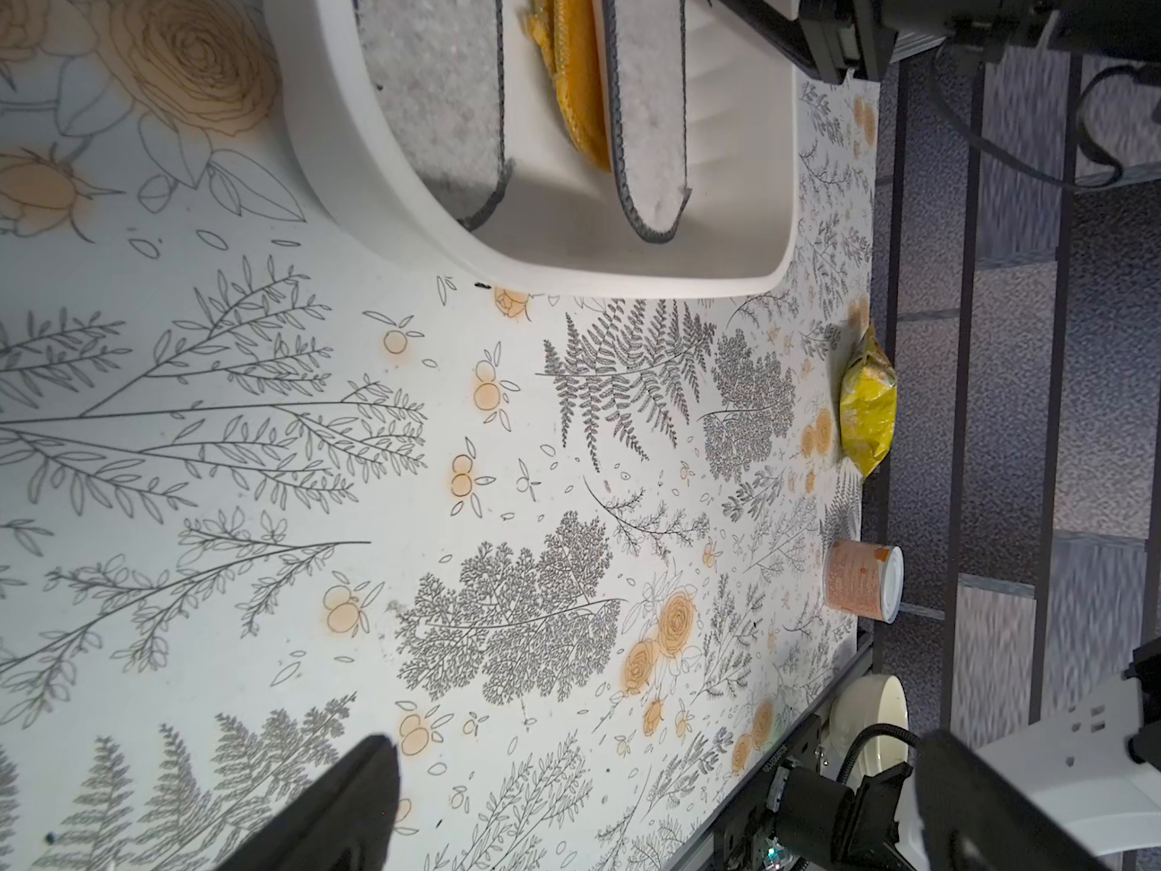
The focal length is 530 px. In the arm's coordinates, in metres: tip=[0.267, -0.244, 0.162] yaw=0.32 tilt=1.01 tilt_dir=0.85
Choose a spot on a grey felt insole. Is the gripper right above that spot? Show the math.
Grey felt insole: pixel (429, 31)
Going straight down, the gripper lands at: (311, 609)
Gap right in the picture ~ 0.022 m
Gap up in the picture ~ 0.175 m
Picture right, in the arm's axes = (cos(yaw), sin(yaw)) = (cos(0.32), sin(0.32)) = (0.949, 0.315)
Picture up, in the arm's axes = (-sin(yaw), cos(yaw)) = (-0.315, 0.949)
Move = gap right * picture right + gap up * picture up = 0.022 * (0.949, 0.315) + 0.175 * (-0.315, 0.949) = (-0.034, 0.173) m
Goal = tip + move = (0.267, -0.244) + (-0.034, 0.173) = (0.233, -0.071) m
Length of the move = sqrt((-0.034)**2 + 0.173**2) = 0.176 m
Lined up (within 0.02 m)? 0.176 >= 0.02, so no
